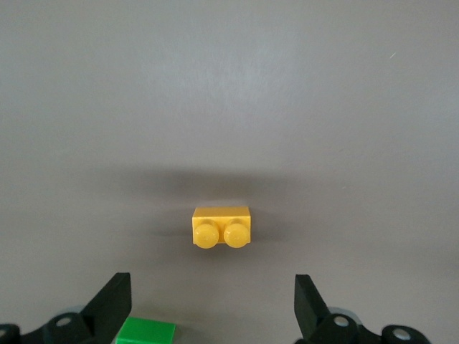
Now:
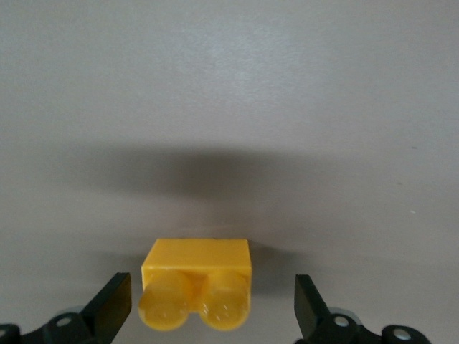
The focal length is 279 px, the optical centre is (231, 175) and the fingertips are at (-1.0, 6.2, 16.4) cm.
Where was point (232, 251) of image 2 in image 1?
[239, 211]
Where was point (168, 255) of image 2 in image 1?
[204, 213]
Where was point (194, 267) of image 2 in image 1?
[219, 217]
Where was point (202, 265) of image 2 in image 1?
[223, 216]
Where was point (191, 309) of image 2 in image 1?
[218, 240]
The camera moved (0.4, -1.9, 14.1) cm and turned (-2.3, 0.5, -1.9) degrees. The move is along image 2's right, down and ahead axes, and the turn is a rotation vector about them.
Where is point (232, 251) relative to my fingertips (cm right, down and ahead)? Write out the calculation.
In image 1: (239, 211)
Lens distortion: small
With the camera's turn undone = (239, 211) rotated by (2.3, -0.5, 1.9) degrees = (236, 200)
Parallax in y = 200 - 251 = -51 px
Pixels from centre = 200 - 175 = 25 px
Depth = (focal length * move down - pixels from centre * move ahead) / parallax = (279 * (-1.9) - 25 * 14.1) / (-51) = (-530.1 - 352.5) / (-51) = -882.6 / (-51) = 17.3 cm
Right of the camera = (x - centre x) * depth / focal length = (232 - 231) * 17.3 / 279 = 0.1 cm
Down from the camera = (y - centre y) * depth / focal length = (251 - 175) * 17.3 / 279 = 4.7 cm
From the fingertips = (right, down, depth) - fingertips = (0.1, 4.7, 17.3) - (-1.0, 6.2, 16.4) = (1.1, -1.5, 0.9) cm
Would closing now pinch that exact spot? maybe
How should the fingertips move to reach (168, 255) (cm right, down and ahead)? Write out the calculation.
In image 1: (204, 213)
Lens distortion: small
With the camera's turn undone = (204, 213) rotated by (2.3, -0.5, 1.9) degrees = (201, 201)
Parallax in y = 201 - 255 = -54 px
Pixels from centre = 201 - 175 = 26 px
Depth = (focal length * move down - pixels from centre * move ahead) / parallax = (279 * (-1.9) - 26 * 14.1) / (-54) = (-530.1 - 366.6) / (-54) = -896.7 / (-54) = 16.6 cm
Right of the camera = (x - centre x) * depth / focal length = (168 - 231) * 16.6 / 279 = -3.7 cm
Down from the camera = (y - centre y) * depth / focal length = (255 - 175) * 16.6 / 279 = 4.8 cm
From the fingertips = (right, down, depth) - fingertips = (-3.7, 4.8, 16.6) - (-1.0, 6.2, 16.4) = (-2.7, -1.4, 0.2) cm
Would closing now pinch that exact spot? maybe
